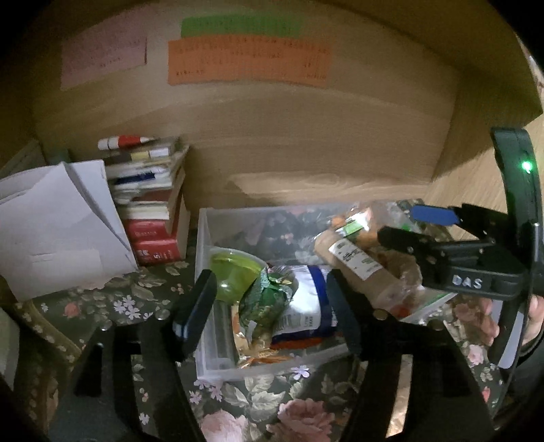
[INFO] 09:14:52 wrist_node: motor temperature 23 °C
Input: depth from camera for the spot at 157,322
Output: About 2.7in
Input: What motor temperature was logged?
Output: The logged motor temperature was 23 °C.
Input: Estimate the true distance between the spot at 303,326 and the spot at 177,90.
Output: About 11.2in
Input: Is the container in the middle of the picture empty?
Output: No, it has several things in it.
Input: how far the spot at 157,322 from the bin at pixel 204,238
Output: About 4.4in
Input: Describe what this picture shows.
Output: A grey bin of mixed items sits on a dark floral cloth in front of a wooden panel, with books and white sheets to the left and black gripper parts in the foreground.
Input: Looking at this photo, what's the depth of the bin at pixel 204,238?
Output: About 7.0in
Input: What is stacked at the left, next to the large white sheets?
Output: It is a stack of books.
